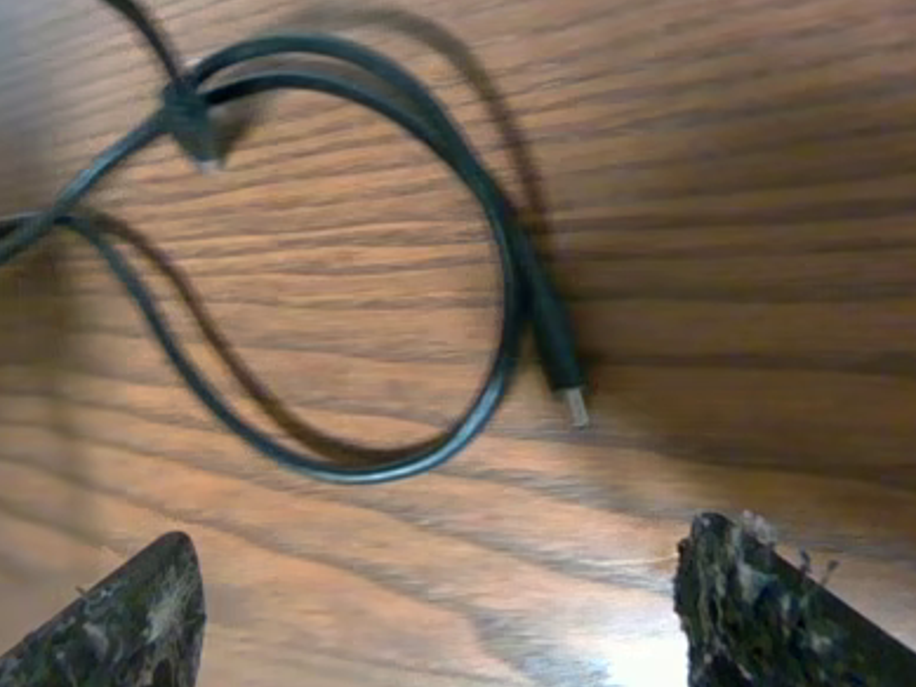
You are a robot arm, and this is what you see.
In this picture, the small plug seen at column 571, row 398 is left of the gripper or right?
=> With the gripper as reference, the small plug seen at column 571, row 398 sits to the right.
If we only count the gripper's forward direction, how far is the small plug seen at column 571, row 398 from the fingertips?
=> The remaining forward travel before the fingers are even with the small plug seen at column 571, row 398 is 5.7 centimeters.
